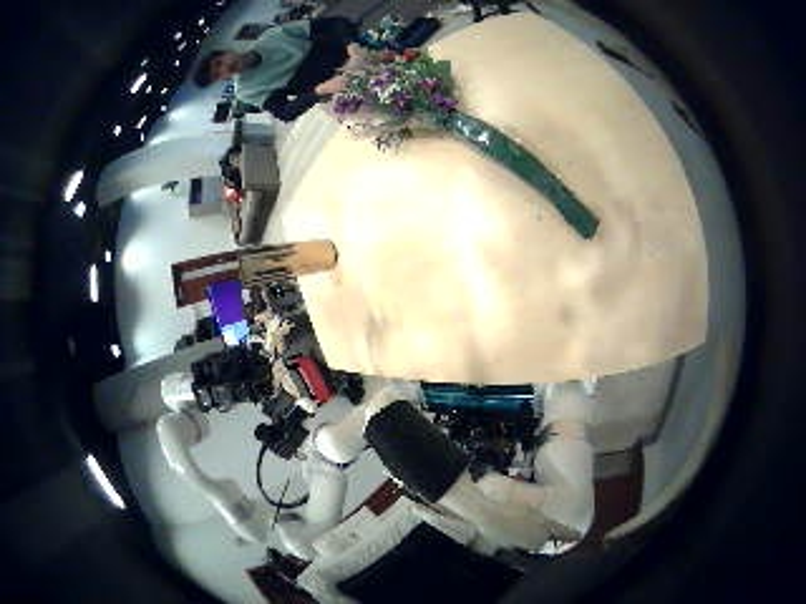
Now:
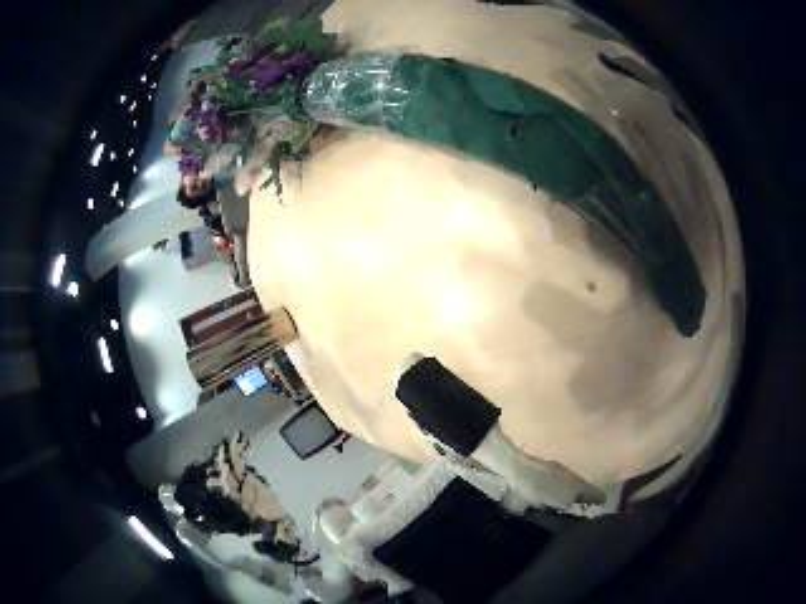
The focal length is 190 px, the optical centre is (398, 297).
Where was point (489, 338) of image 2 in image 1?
[496, 242]
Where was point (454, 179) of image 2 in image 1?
[492, 173]
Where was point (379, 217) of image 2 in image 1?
[451, 181]
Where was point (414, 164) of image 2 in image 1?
[476, 163]
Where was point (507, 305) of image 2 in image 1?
[505, 226]
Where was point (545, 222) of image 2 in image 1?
[523, 194]
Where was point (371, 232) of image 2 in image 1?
[444, 187]
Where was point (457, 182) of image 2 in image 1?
[493, 174]
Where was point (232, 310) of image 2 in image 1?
[226, 266]
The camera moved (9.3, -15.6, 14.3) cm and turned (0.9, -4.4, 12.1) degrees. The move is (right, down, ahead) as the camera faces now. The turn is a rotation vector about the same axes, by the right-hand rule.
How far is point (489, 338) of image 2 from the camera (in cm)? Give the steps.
Match in image 1: (496, 242)
Lens distortion: too large to triangulate
Depth ≈ 13.9 cm
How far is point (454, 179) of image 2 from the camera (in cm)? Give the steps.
Match in image 1: (492, 173)
Lens distortion: too large to triangulate
Depth ≈ 11.2 cm
